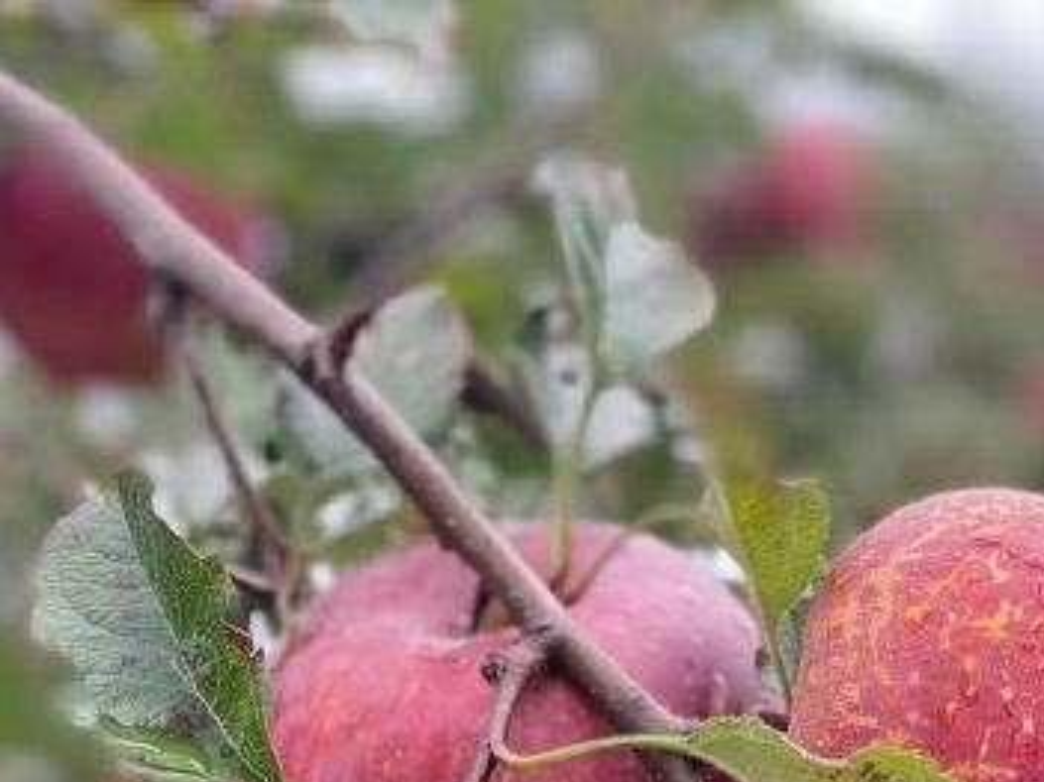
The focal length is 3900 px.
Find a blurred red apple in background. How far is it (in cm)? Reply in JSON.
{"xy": [786, 197], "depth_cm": 157.2}
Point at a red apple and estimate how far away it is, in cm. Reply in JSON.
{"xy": [1039, 724], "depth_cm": 55.6}
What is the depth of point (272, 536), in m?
0.67
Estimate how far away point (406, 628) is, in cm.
62.1
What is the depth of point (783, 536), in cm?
57.4
